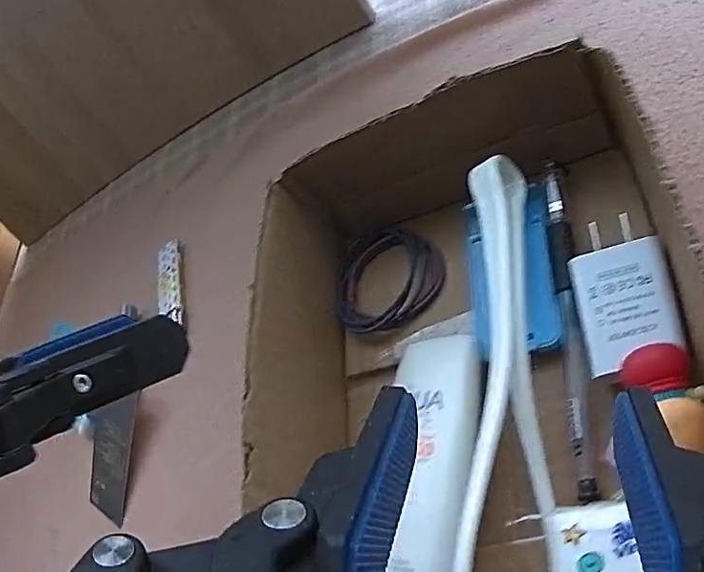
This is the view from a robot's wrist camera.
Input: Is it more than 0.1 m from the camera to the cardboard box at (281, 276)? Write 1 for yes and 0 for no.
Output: 1
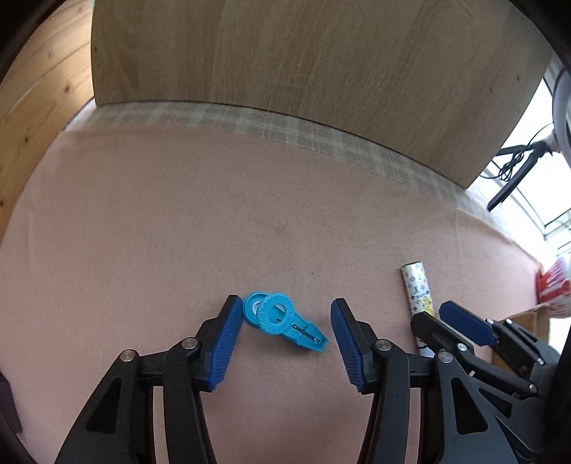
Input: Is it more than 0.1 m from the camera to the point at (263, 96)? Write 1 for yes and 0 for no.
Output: 1
